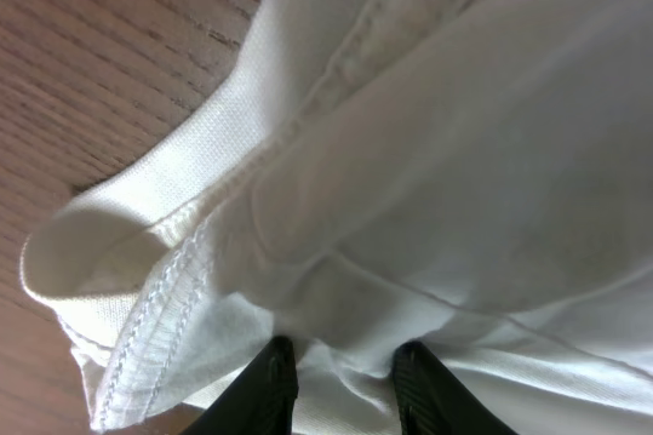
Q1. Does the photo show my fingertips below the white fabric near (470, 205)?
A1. yes

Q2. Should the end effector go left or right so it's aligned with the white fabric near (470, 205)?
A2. right

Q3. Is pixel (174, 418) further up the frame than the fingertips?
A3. no

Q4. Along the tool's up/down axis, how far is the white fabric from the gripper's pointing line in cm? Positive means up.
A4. +4.6

